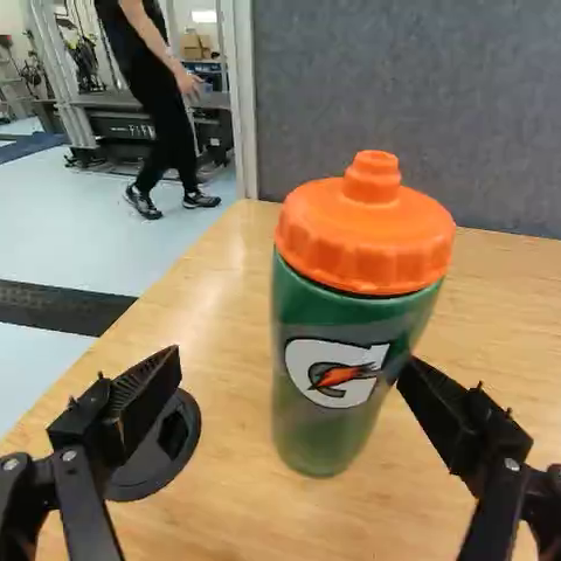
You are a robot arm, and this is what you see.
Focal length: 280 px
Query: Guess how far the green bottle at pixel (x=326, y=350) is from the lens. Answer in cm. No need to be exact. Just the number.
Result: 12
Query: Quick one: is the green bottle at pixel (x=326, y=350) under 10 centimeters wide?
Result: Yes.
